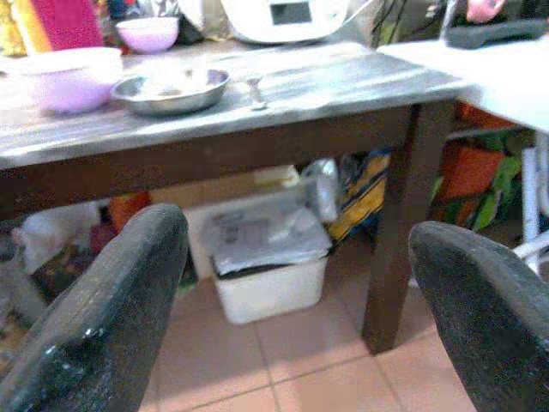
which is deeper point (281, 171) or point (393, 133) point (281, 171)
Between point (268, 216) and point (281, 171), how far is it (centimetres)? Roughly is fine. 18
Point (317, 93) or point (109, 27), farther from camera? point (109, 27)
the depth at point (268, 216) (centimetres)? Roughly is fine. 98
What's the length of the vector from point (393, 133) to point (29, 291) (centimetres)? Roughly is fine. 100
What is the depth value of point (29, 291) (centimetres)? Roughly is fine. 94
